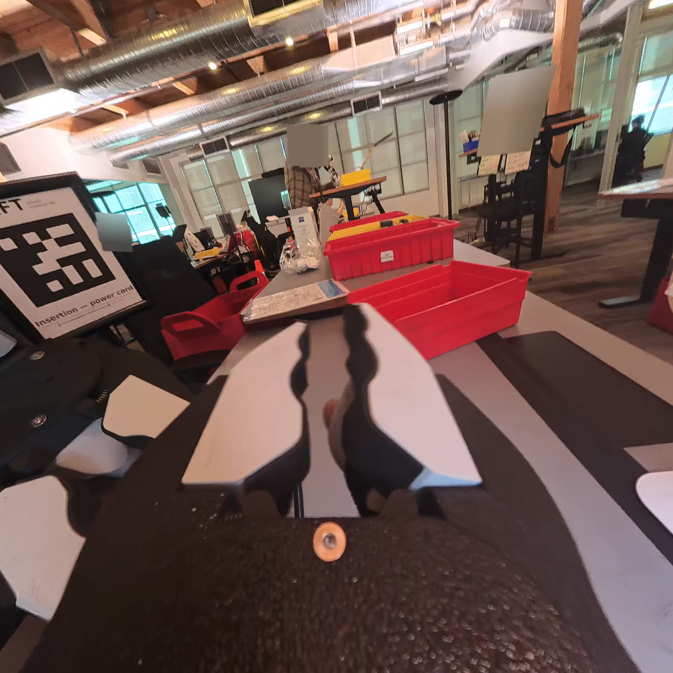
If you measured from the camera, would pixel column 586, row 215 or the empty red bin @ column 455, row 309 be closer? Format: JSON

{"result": "empty red bin @ column 455, row 309"}

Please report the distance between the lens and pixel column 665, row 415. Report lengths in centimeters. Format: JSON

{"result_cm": 31.6}

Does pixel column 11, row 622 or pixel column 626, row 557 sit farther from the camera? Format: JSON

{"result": "pixel column 11, row 622"}

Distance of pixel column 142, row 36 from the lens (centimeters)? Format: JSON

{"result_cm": 268.1}

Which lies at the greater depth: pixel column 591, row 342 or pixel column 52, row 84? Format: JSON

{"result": "pixel column 52, row 84"}

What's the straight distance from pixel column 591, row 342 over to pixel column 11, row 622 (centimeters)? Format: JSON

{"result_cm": 79.1}

